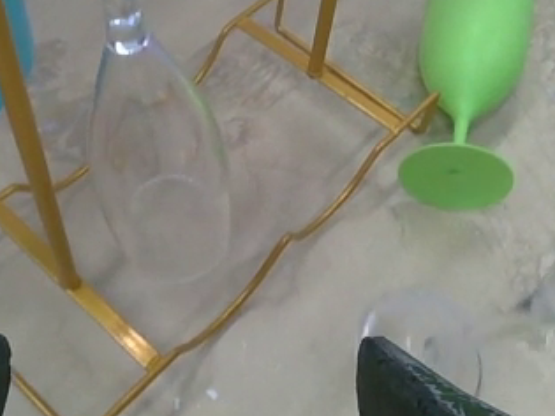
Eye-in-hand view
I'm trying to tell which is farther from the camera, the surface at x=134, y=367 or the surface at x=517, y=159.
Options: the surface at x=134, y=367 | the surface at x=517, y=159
the surface at x=517, y=159
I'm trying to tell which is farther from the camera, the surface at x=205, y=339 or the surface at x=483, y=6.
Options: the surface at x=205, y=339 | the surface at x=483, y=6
the surface at x=483, y=6
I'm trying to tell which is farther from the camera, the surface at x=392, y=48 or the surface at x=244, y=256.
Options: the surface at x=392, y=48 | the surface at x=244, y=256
the surface at x=392, y=48
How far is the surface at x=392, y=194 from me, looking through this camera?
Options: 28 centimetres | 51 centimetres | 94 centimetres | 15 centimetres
51 centimetres
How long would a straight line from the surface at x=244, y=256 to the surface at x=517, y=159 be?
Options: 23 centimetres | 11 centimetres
23 centimetres
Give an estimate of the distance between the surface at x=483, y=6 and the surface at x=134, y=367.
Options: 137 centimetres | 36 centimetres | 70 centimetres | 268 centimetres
36 centimetres
